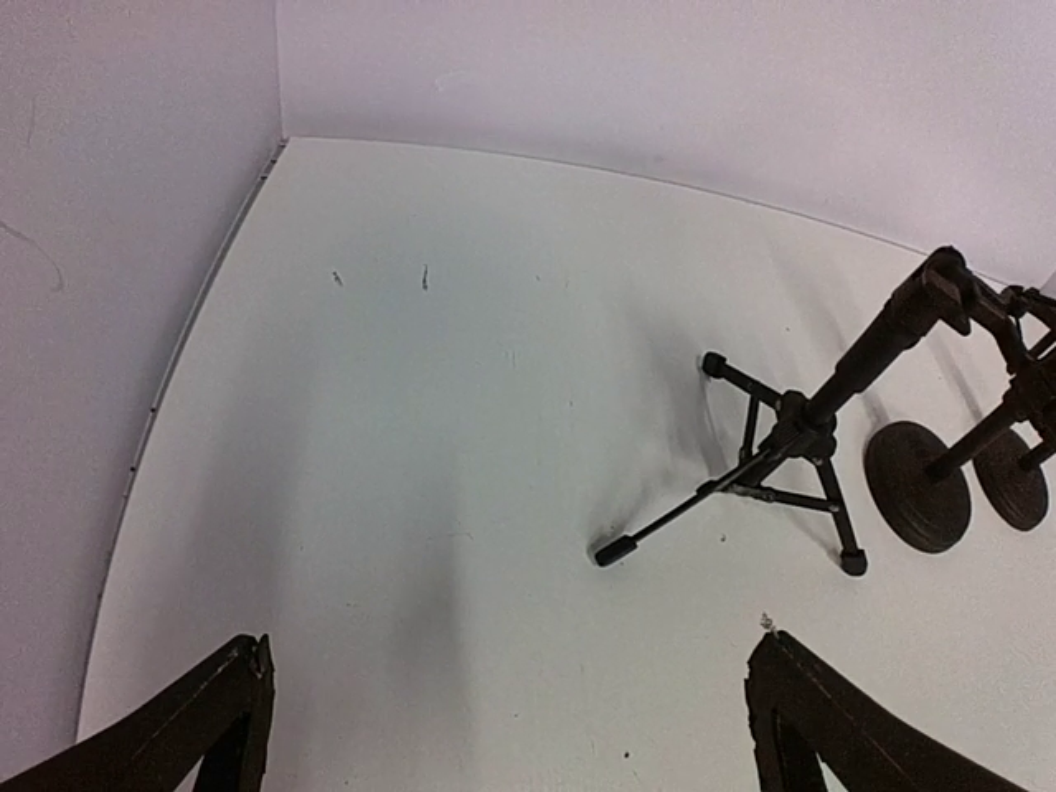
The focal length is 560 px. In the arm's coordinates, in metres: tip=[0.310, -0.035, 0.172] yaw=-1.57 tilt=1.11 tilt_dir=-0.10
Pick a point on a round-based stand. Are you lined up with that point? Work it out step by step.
Round-based stand: at (929, 512)
Going straight down, the gripper lands at: (441, 724)
Gap right in the picture ~ 0.335 m
Gap up in the picture ~ 0.110 m
Picture right, in the arm's axes = (cos(yaw), sin(yaw)) = (cos(-1.57), sin(-1.57)) = (0.001, -1.000)
Picture up, in the arm's axes = (-sin(yaw), cos(yaw)) = (1.000, 0.001)
Move = gap right * picture right + gap up * picture up = 0.335 * (0.001, -1.000) + 0.110 * (1.000, 0.001) = (0.110, -0.335) m
Goal = tip + move = (0.310, -0.035) + (0.110, -0.335) = (0.420, -0.370) m
Distance to move = sqrt(0.110**2 + (-0.335)**2) = 0.353 m
Lined up (within 0.02 m)? 0.353 >= 0.02, so no
